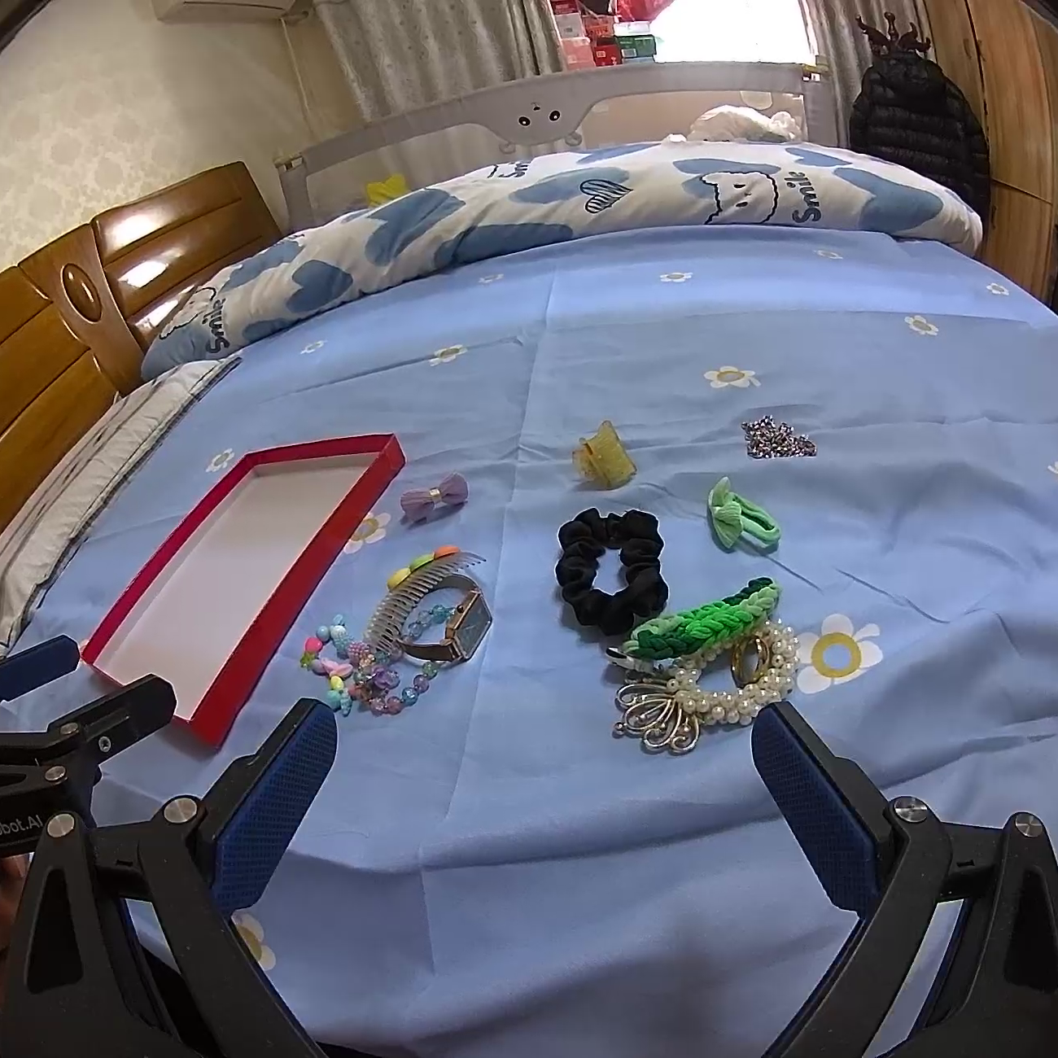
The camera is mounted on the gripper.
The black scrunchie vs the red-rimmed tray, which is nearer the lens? The black scrunchie.
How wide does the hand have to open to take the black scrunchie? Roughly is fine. 5 cm.
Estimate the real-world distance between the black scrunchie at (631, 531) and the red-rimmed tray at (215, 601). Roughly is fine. 32 cm.
